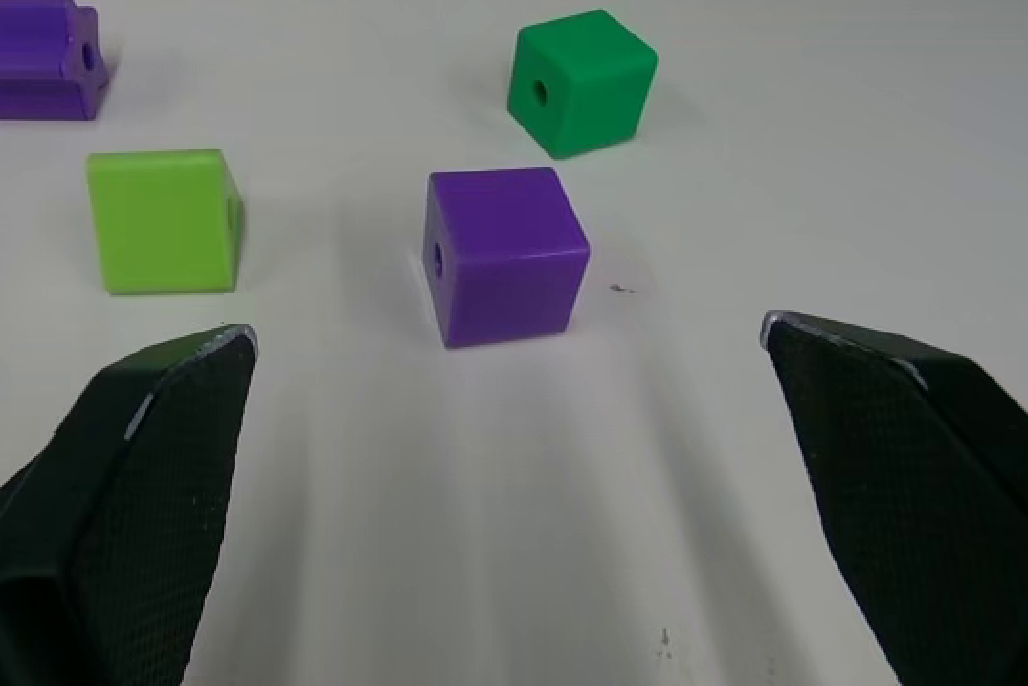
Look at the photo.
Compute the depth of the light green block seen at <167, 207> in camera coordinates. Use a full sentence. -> The distance between the lens and the light green block seen at <167, 207> is 16.6cm.
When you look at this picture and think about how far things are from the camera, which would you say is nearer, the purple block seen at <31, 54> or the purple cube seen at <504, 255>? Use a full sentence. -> Between the purple block seen at <31, 54> and the purple cube seen at <504, 255>, the one that comes first in depth is the purple cube.
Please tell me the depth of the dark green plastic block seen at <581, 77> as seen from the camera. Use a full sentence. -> By my estimate, the dark green plastic block seen at <581, 77> is 20.4cm from the camera.
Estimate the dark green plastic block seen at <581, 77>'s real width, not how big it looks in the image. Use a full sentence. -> From the image, the width of the dark green plastic block seen at <581, 77> is estimated at 4.5cm.
